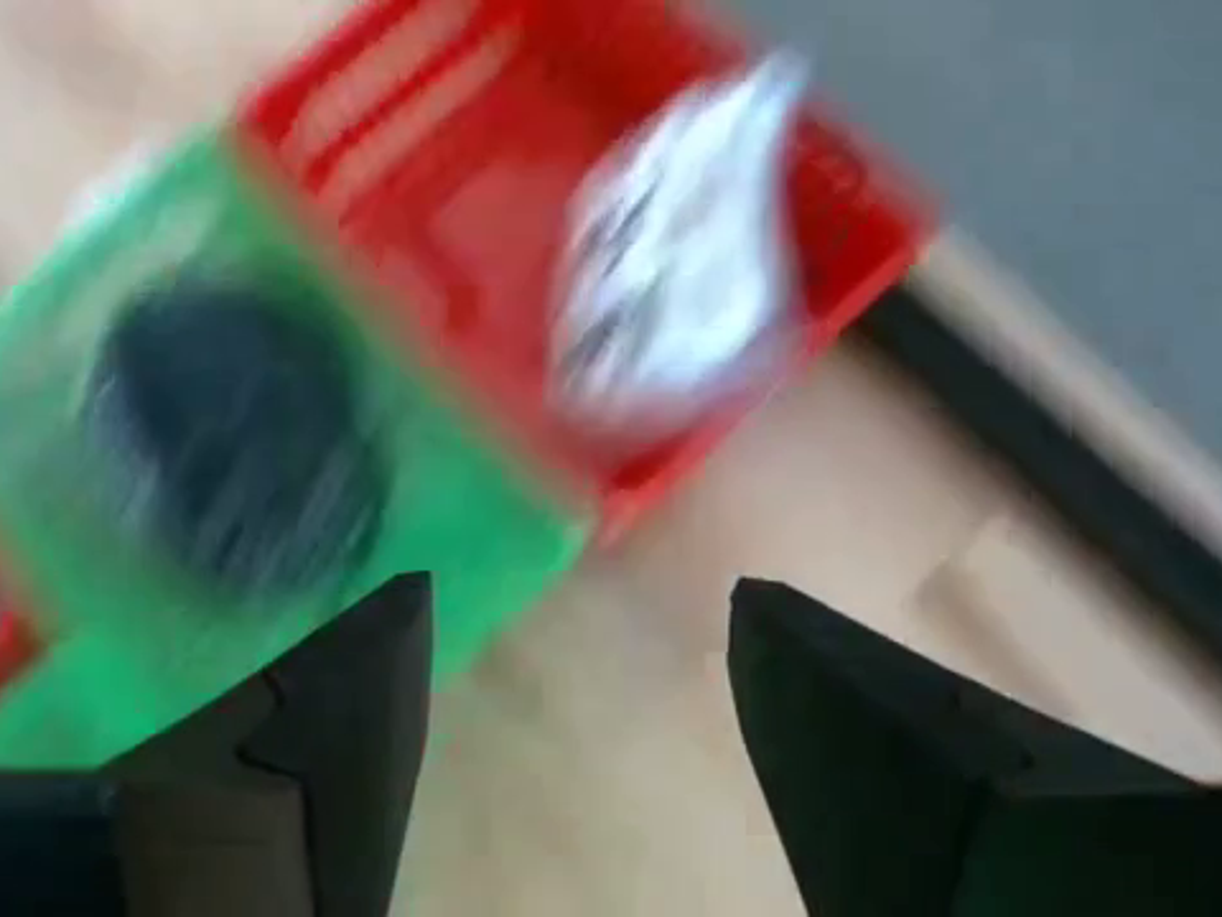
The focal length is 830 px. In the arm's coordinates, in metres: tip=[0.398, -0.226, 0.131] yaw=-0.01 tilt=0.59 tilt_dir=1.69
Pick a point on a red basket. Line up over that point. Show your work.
Red basket: at (441, 118)
Going straight down, the gripper lands at: (582, 629)
Error right in the picture ≈ -0.043 m
Error up in the picture ≈ 0.162 m
Picture right, in the arm's axes = (cos(yaw), sin(yaw)) = (cos(-0.01), sin(-0.01)) = (1.000, -0.010)
Picture up, in the arm's axes = (-sin(yaw), cos(yaw)) = (0.010, 1.000)
Move = error right × picture right + error up × picture up = -0.043 × (1.000, -0.010) + 0.162 × (0.010, 1.000) = (-0.041, 0.162) m
New position = tip + move = (0.398, -0.226) + (-0.041, 0.162) = (0.357, -0.064) m
Distance to move = √((-0.041)² + 0.162²) = 0.167 m
Lined up before the move (within 0.02 m)? 0.167 ≥ 0.02, so no
